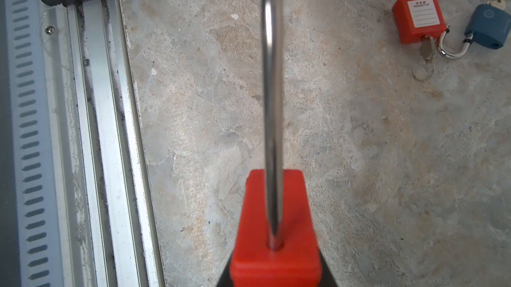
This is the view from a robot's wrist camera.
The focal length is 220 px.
### Is the blue padlock near [487, 29] left or right of the fingertips from this viewpoint?
1: left 2: right
2: right

### Does the red padlock near [421, 23] have to shift right to be in line with the gripper, which stays put?
1: Yes 2: No
2: No

### Quick question: up or down in the image to get the gripper closer to the blue padlock near [487, 29]?
1: up 2: down
1: up

### Would the gripper's fingertips be past the red padlock near [421, 23] after a 9 centimeters push forward?
1: No 2: Yes
1: No

